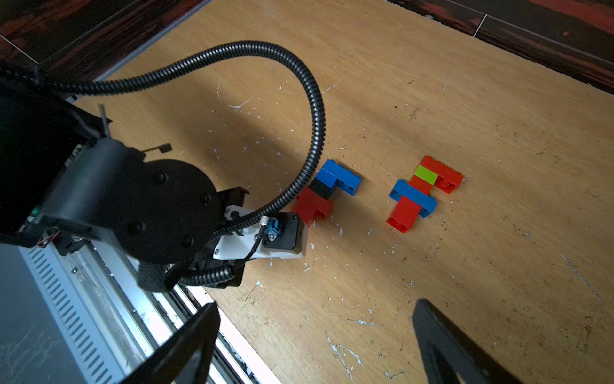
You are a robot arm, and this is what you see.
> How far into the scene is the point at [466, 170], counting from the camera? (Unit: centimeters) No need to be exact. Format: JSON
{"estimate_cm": 36}
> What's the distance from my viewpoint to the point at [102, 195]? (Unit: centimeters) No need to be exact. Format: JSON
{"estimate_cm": 10}
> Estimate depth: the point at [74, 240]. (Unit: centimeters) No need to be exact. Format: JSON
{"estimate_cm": 36}
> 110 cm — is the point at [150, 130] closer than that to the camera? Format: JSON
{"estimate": true}
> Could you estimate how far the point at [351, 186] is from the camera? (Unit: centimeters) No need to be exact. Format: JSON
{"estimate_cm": 34}
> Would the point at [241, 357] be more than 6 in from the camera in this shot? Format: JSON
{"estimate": true}
